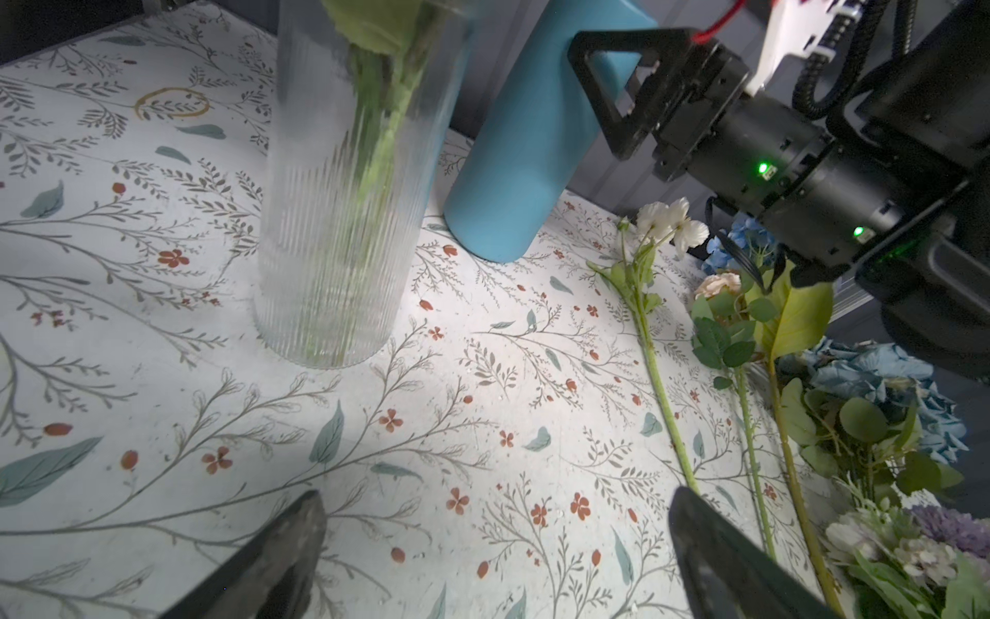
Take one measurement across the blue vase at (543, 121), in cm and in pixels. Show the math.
True span: about 8.3 cm
Edge pixels: (497, 96), (590, 147)
Apparent span = sqrt((590 - 497)^2 + (147 - 96)^2) = 106 px
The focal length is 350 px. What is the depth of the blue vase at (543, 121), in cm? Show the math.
Depth = focal length * true span / apparent span = 350 * 8.3 / 106 = 27.4 cm
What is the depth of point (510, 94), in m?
0.269
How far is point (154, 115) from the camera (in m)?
0.274
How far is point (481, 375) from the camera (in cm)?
27.4
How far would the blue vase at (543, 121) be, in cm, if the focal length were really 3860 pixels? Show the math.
Depth = focal length * true span / apparent span = 3860 * 8.3 / 106 = 302.2 cm
